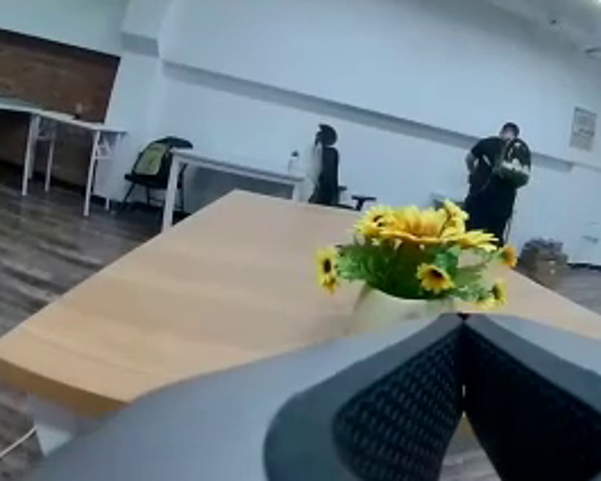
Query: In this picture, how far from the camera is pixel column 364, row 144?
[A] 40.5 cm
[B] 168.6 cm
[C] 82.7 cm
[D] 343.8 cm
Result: D
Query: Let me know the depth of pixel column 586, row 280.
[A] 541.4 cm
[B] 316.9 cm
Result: B
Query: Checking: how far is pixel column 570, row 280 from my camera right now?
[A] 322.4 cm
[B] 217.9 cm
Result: A
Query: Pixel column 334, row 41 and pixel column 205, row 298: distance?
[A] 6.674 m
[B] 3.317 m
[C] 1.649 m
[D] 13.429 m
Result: B
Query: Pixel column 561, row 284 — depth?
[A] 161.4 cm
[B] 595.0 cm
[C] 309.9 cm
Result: C
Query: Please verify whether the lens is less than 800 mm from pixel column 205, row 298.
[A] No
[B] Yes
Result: B
